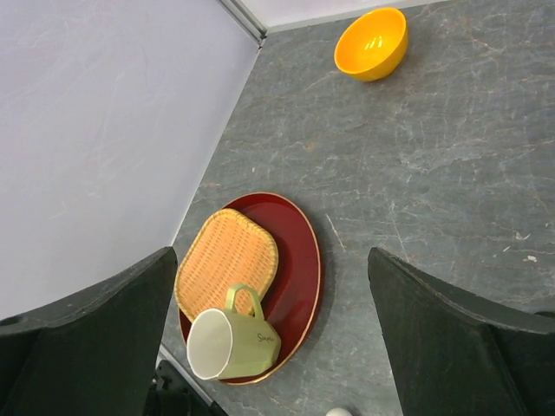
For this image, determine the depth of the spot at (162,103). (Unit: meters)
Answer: It's roughly 0.73 meters from the lens.
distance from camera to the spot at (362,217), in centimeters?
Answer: About 47 centimeters from the camera.
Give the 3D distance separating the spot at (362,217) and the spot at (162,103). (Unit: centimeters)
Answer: It's about 50 centimeters.
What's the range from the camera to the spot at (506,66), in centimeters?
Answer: It's roughly 42 centimeters from the lens.
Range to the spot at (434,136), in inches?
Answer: That's 18 inches.
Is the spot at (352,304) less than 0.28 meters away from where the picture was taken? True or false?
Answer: false
